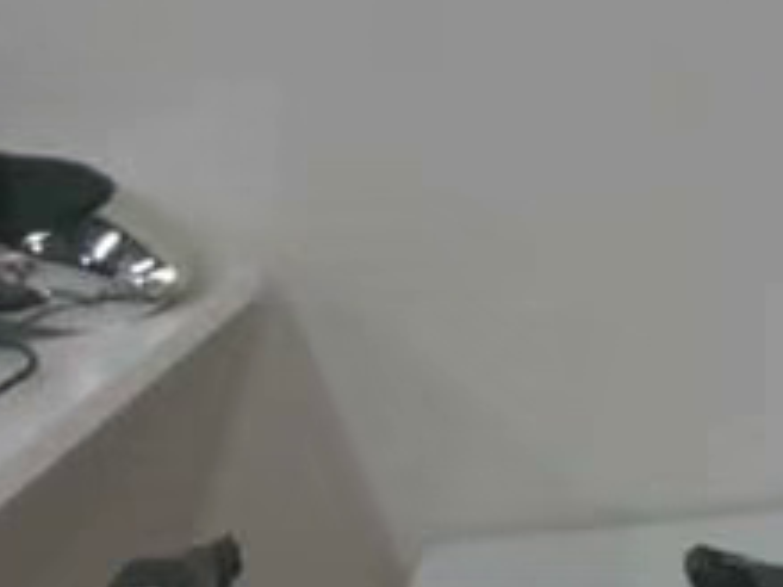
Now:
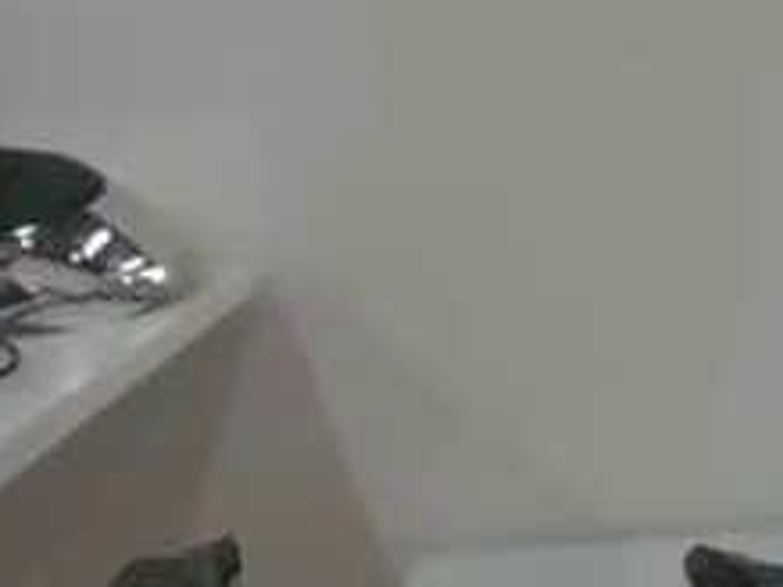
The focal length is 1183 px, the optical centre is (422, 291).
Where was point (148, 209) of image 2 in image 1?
[156, 211]
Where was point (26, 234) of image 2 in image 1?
[37, 240]
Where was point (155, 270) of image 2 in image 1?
[165, 271]
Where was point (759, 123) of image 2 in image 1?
[754, 113]
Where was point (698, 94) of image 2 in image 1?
[694, 86]
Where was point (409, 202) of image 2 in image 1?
[412, 198]
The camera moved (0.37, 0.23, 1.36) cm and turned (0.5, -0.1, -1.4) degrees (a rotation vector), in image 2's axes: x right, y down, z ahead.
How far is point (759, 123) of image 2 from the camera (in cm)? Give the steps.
Same point in image 1: (754, 113)
Lens distortion: small
Without the rotation = (754, 113) rotated by (-0.5, 0.1, 1.4) degrees = (760, 132)
Parallax in y = 132 - 123 = 9 px, too small to triangulate
Estimated depth ≈ 67.1 cm
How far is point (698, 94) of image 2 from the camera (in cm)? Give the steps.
Same point in image 1: (694, 86)
Lens distortion: small
Without the rotation = (694, 86) rotated by (-0.5, 0.1, 1.4) degrees = (701, 103)
Parallax in y = 103 - 94 = 9 px, too small to triangulate
Estimated depth ≈ 67.5 cm
